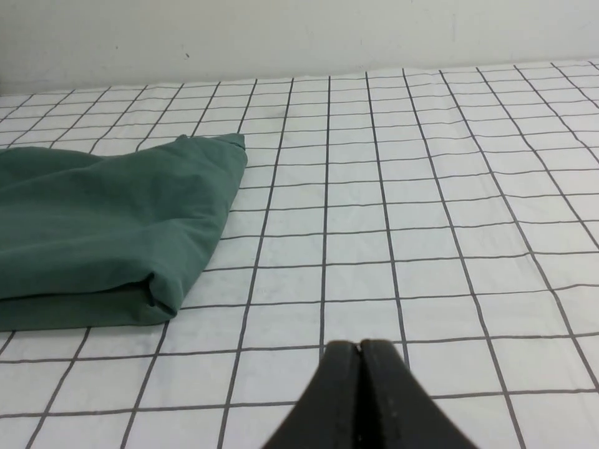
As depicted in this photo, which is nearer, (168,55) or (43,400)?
(43,400)

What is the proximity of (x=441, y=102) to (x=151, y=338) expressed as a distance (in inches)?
16.72

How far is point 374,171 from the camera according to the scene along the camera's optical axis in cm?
50.0

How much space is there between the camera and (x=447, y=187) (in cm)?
46.5

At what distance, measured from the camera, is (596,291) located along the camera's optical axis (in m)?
0.340

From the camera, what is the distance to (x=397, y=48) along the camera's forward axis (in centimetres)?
71.1

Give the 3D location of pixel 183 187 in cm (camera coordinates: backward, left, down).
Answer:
(-44.3, 8.9, -2.8)

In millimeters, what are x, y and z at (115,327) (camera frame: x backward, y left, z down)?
(-355, 112, 63)

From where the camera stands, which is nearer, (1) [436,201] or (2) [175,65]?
(1) [436,201]

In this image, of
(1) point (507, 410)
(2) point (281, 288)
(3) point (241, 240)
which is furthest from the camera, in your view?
(3) point (241, 240)

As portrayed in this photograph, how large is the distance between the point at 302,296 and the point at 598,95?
448 mm

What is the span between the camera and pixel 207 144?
1.583ft

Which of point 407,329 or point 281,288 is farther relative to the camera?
point 281,288

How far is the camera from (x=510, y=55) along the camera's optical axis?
27.91 inches

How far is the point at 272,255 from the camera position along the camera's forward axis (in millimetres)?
403

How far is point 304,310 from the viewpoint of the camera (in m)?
0.350

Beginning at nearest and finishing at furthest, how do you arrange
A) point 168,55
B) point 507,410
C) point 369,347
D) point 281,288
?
point 369,347 → point 507,410 → point 281,288 → point 168,55

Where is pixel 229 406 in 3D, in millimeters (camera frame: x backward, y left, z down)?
(-293, 35, 94)

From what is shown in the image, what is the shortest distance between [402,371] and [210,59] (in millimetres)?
688

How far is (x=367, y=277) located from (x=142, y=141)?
326 mm

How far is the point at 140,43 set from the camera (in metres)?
0.726

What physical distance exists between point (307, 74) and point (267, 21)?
3.17 inches

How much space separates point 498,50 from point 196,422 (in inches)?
23.94
